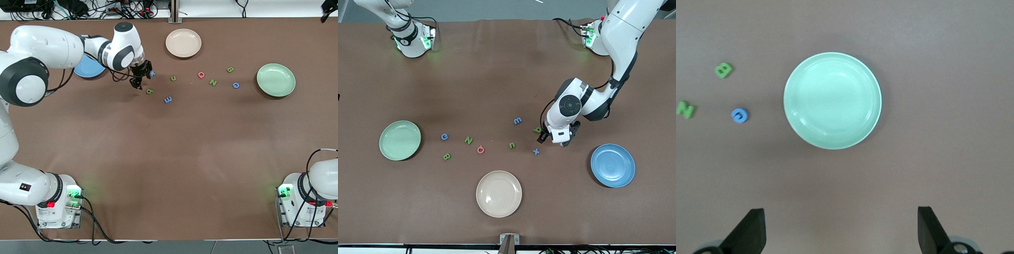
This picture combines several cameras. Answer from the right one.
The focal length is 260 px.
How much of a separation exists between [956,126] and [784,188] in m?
0.408

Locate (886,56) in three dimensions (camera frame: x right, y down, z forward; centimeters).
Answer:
(8.5, -14.3, 51.8)

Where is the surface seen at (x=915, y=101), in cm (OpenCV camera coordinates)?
(14.8, -5.2, 53.6)

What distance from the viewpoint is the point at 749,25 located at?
523 mm

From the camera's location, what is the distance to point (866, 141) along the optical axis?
0.565 meters

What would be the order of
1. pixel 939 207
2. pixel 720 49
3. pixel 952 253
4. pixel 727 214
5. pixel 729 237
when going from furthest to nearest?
1. pixel 727 214
2. pixel 939 207
3. pixel 720 49
4. pixel 729 237
5. pixel 952 253

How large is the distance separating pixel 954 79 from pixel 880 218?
35.3 centimetres

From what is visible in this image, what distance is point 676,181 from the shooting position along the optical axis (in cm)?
62.5

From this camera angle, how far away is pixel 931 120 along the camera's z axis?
544 millimetres

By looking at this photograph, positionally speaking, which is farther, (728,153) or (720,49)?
(728,153)

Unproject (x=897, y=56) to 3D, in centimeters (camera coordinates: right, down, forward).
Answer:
(10.6, -14.4, 51.6)

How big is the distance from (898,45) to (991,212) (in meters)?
0.438

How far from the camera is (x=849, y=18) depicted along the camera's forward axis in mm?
506

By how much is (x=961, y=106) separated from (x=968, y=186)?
0.186 metres

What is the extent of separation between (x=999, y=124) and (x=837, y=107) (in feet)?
1.141

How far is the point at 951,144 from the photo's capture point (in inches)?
21.77

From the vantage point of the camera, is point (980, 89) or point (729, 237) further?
point (980, 89)

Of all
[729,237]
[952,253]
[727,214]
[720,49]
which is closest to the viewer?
[952,253]

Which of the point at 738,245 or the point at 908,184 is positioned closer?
the point at 738,245

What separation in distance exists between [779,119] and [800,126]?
0.176 feet

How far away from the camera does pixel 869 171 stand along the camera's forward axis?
582 mm

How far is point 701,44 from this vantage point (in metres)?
0.540

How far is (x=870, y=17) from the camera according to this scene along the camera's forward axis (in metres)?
0.502
